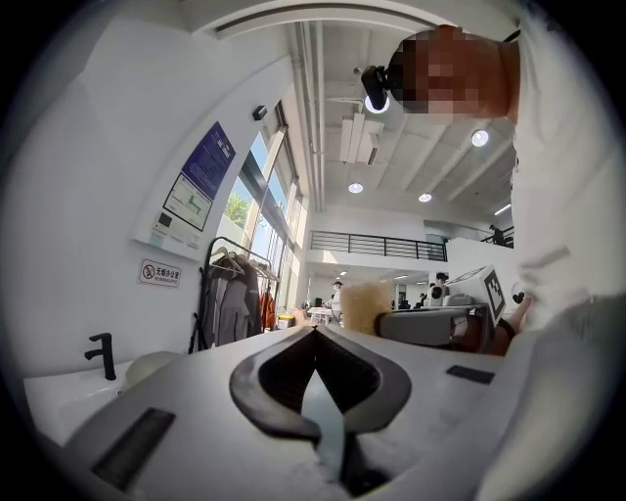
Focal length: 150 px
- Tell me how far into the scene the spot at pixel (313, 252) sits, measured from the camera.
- I'd say 532.3 centimeters.
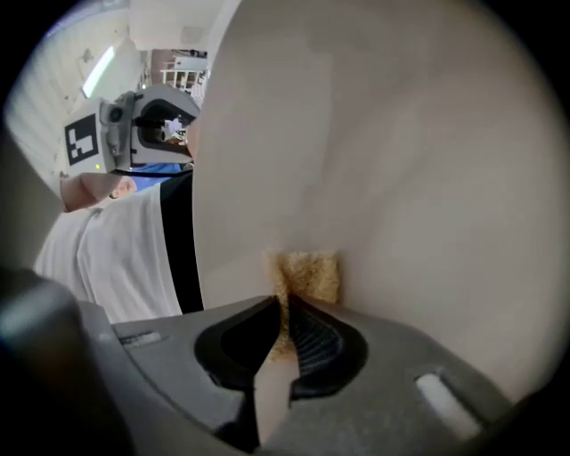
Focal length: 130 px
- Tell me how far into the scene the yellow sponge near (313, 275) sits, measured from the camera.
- I'd say 11.1 centimeters.
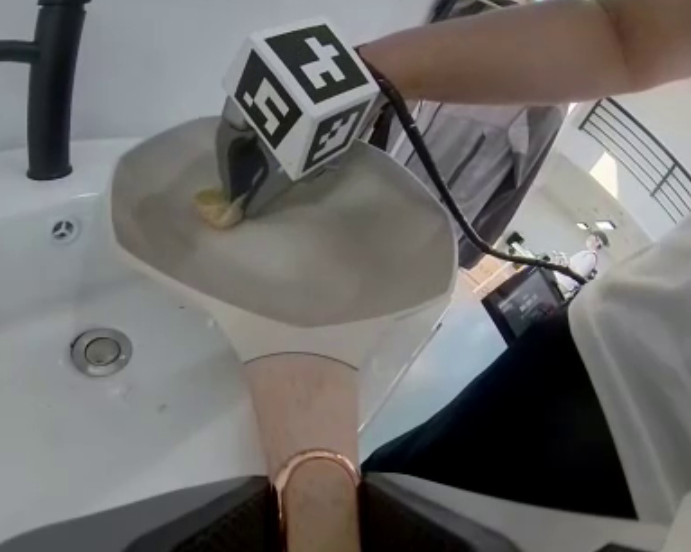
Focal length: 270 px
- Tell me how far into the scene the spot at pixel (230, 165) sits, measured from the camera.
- I'd say 26.8 centimeters.
